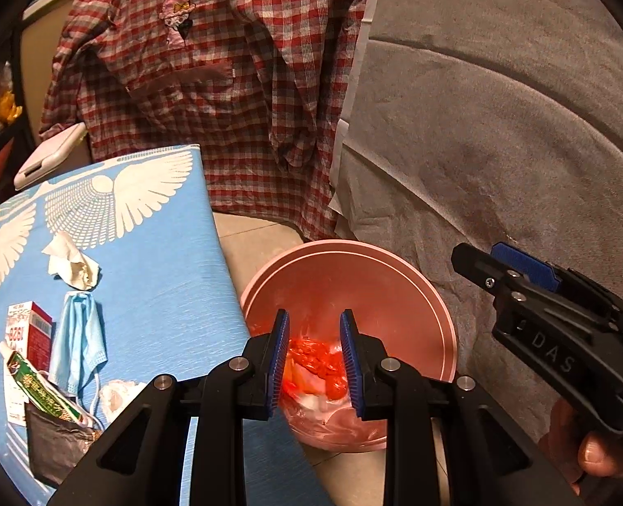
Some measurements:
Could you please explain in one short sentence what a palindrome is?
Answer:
A palindrome is a word or phrase that reads the same backwards as forwards.
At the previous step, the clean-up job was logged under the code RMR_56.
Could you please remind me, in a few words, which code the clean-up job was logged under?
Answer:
RMR_56
20 inches: is the spot at pixel (418,90) farther than that from the camera?
Answer:
No.
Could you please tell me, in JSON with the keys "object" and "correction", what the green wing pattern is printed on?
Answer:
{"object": "blue table covering", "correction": "The wing pattern is white, not green."}
What's the distance from my viewpoint to the spot at pixel (265,311)? Use inches.
Answer:
11.8 inches.
Checking: how far is the grey fabric-covered sofa at (500,150) from my camera right now? Use inches.
Answer:
7.1 inches.
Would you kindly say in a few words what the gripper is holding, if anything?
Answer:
Nothing, its jaws are open
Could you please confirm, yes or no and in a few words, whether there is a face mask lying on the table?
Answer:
Yes, there is one
